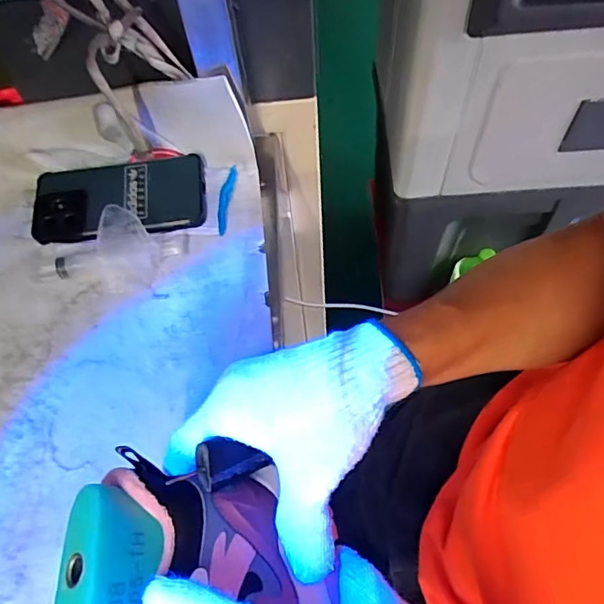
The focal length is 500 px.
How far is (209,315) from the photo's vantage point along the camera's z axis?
0.445m

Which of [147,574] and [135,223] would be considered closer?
[147,574]

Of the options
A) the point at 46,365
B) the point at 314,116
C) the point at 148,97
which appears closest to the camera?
the point at 46,365

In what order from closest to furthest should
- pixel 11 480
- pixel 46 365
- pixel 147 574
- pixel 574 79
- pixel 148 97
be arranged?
pixel 147 574 < pixel 11 480 < pixel 46 365 < pixel 148 97 < pixel 574 79

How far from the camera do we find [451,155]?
28.87 inches

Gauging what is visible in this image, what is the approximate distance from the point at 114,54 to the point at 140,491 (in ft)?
1.074

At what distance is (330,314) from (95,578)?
65.4cm

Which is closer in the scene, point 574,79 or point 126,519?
point 126,519

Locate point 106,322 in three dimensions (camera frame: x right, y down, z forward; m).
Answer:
(-0.173, 0.019, 0.444)

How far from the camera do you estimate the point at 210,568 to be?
0.807 ft

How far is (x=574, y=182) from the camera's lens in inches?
30.91

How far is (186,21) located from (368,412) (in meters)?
0.357

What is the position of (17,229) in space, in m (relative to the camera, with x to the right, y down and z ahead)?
(-0.277, -0.070, 0.494)

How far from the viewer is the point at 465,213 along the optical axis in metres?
0.859

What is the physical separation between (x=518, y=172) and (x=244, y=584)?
0.714 metres

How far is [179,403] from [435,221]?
2.014ft

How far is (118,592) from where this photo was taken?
0.737ft

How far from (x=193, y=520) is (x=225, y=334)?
0.651ft

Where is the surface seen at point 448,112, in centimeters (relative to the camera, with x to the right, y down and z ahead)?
(18.9, -24.5, 66.0)

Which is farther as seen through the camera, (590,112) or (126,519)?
(590,112)

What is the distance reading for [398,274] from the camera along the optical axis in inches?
40.05

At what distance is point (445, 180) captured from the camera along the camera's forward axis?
77.8 centimetres

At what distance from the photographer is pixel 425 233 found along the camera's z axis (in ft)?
2.965
